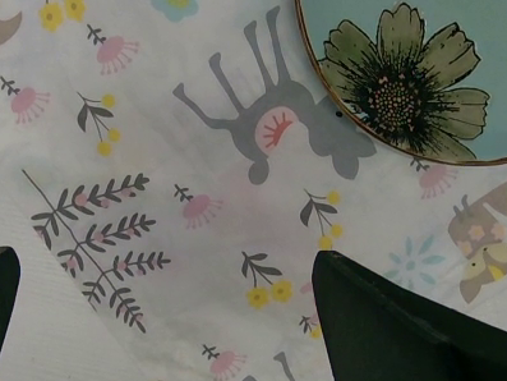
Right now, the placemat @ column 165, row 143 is 5.5 inches from the gripper tips.
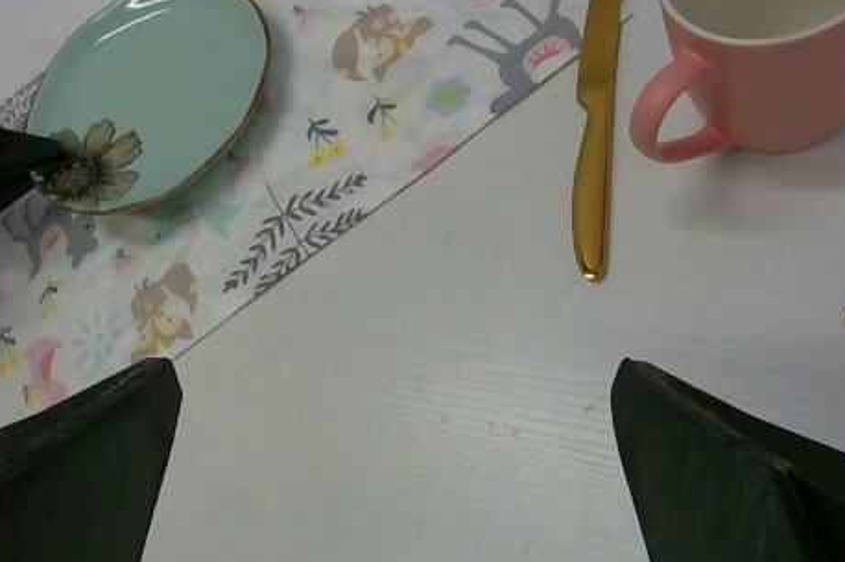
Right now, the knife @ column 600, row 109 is 10.8 inches from the gripper tips.
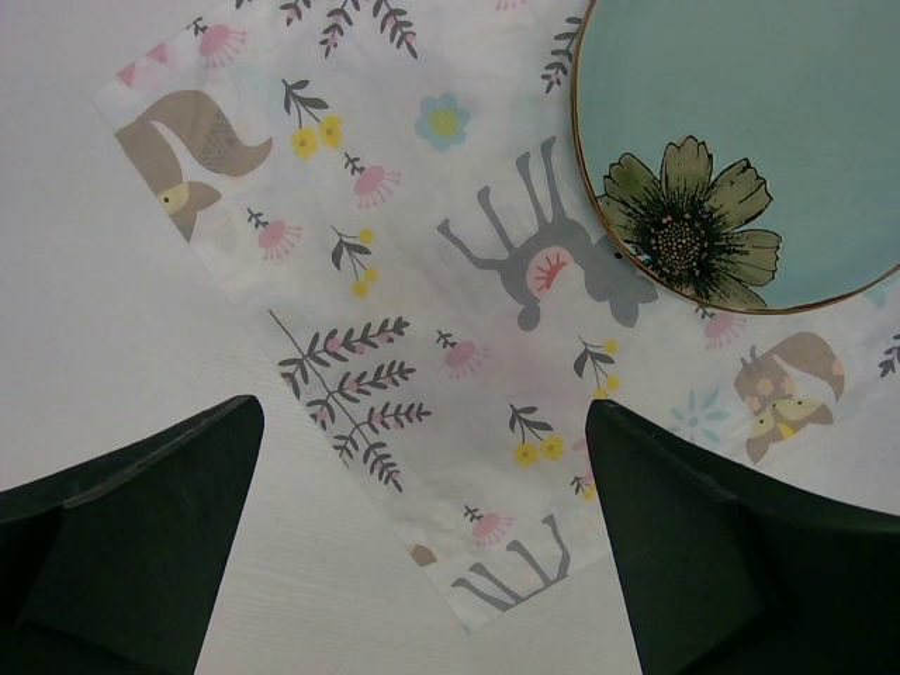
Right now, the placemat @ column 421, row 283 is 5.5 inches from the gripper tips.
